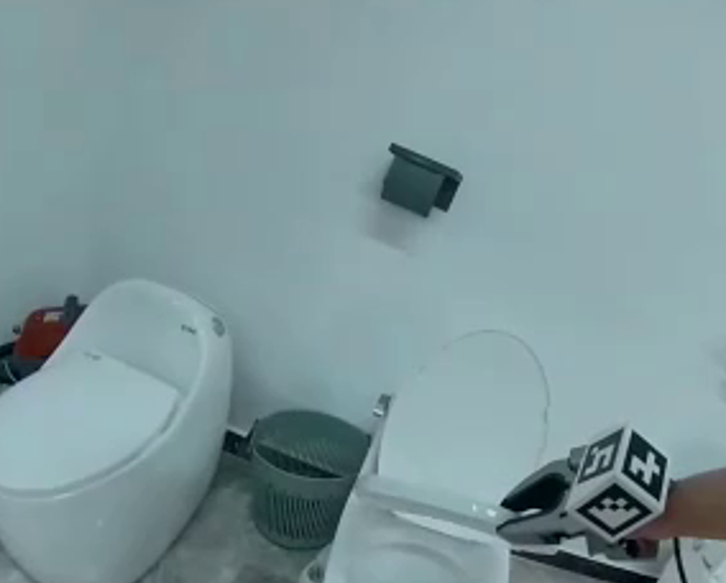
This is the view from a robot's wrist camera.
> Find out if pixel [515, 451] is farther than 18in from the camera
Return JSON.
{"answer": true}
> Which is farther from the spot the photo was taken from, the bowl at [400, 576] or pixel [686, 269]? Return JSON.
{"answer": "pixel [686, 269]"}
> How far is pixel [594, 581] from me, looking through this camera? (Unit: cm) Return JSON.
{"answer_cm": 103.1}
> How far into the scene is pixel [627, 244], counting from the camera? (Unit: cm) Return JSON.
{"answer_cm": 94.1}
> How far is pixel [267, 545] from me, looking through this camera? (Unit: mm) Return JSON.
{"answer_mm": 1075}
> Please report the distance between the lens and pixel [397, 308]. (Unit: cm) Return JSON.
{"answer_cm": 118.1}
